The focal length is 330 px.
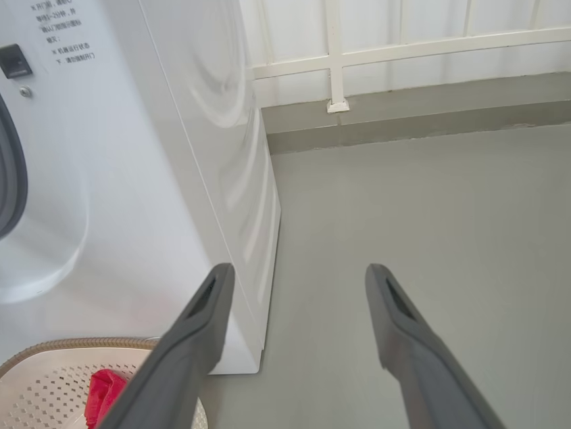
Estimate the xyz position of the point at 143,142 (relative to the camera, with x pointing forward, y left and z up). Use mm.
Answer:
(271, 114, 57)

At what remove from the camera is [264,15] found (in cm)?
115.2

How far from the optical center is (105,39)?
23.0 cm

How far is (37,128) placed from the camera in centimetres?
28.9

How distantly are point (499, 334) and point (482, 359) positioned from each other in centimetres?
5.8

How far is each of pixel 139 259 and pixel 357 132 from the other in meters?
0.893

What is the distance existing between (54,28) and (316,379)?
505 mm

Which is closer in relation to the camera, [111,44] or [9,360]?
[111,44]

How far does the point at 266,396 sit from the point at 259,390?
0.053 ft

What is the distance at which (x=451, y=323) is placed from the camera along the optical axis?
20.98 inches

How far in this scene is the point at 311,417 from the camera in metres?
0.449

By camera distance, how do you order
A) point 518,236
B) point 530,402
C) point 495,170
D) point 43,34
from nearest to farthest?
point 43,34, point 530,402, point 518,236, point 495,170

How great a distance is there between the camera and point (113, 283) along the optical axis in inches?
14.76

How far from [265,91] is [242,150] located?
829 mm

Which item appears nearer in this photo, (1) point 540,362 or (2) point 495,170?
(1) point 540,362

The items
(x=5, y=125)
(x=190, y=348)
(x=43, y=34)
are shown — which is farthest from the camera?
(x=5, y=125)

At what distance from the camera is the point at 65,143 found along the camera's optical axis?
0.962ft

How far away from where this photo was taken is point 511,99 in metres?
1.054

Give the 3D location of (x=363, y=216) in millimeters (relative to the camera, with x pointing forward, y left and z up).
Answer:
(804, -187, -7)

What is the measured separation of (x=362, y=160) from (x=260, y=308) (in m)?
0.648

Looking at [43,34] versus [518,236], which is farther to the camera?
[518,236]

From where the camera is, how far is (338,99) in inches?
45.95

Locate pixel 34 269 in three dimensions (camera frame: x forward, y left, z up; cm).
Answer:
(39.3, 30.4, -6.6)
